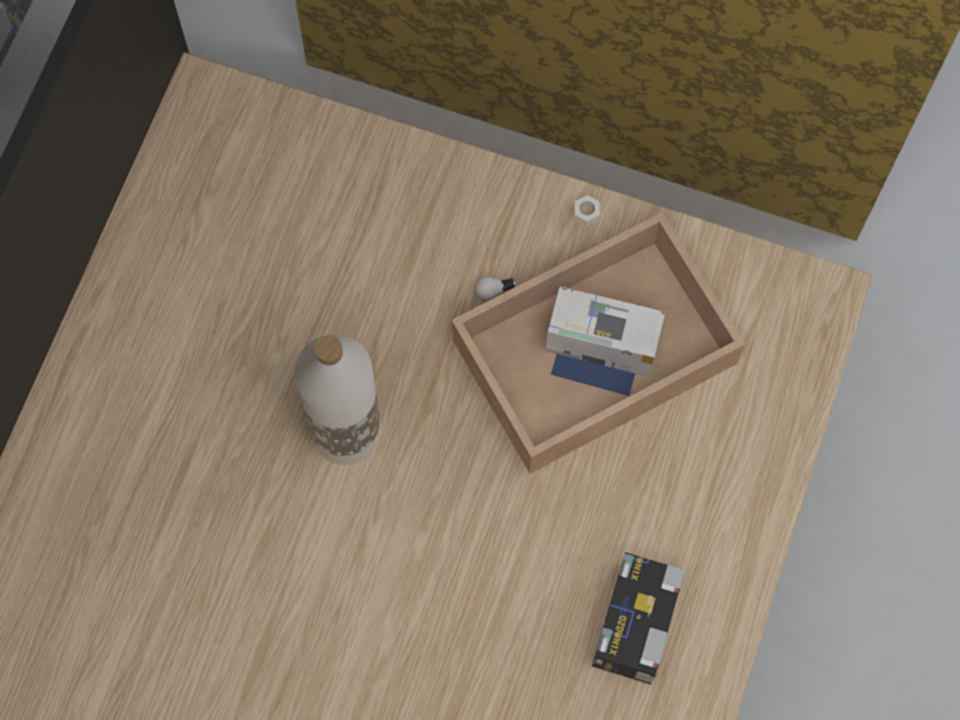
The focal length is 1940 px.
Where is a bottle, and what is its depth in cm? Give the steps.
Pixel: (339, 398)
Edge pixels: (303, 408), (375, 390)
Apparent size = sqrt((375 - 303)**2 + (408 - 390)**2) = 74 px
True size ~ 8.5 cm
Depth = focal length * true size / apparent size = 1940 * 8.5 / 74 = 222.8 cm
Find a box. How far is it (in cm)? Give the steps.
Pixel: (638, 618)
Edge pixels: (622, 675), (655, 561)
Apparent size = sqrt((655 - 622)**2 + (675 - 561)**2) = 119 px
True size ~ 13.9 cm
Depth = focal length * true size / apparent size = 1940 * 13.9 / 119 = 226.6 cm
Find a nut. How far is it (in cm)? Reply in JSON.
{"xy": [588, 203], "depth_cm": 250.1}
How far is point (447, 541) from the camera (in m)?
2.364
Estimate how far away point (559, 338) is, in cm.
238.3
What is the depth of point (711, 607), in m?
2.338
